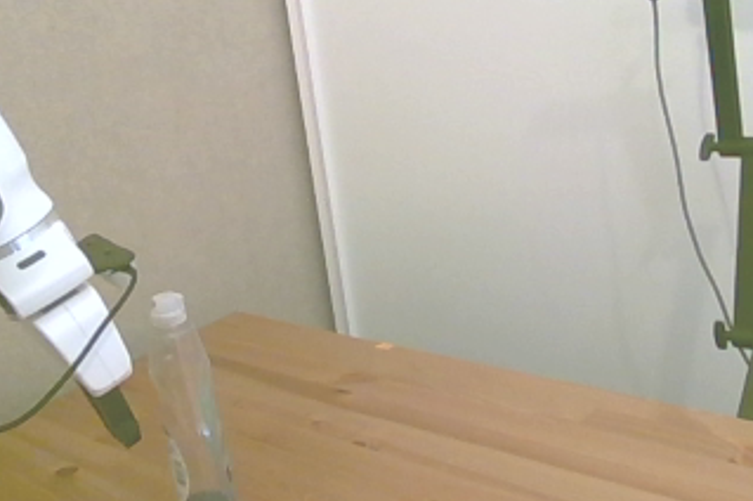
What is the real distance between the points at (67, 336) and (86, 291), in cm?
3.6
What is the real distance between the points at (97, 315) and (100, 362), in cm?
3.5
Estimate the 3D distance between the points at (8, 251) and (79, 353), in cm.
9.6
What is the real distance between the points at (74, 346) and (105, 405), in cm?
12.0
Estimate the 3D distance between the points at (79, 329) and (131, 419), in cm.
15.1
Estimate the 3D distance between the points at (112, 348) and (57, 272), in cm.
6.9
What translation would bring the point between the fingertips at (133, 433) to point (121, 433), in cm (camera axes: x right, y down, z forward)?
-0.5, -0.5, -1.9
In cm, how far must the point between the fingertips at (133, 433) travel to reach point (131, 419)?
2.4
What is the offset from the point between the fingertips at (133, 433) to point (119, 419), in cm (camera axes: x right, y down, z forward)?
-0.6, -1.8, -2.5
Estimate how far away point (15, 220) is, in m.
0.70
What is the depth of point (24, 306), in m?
0.67
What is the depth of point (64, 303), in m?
0.68
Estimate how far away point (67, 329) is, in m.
0.68
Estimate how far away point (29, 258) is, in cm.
69.5
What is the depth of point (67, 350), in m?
0.68
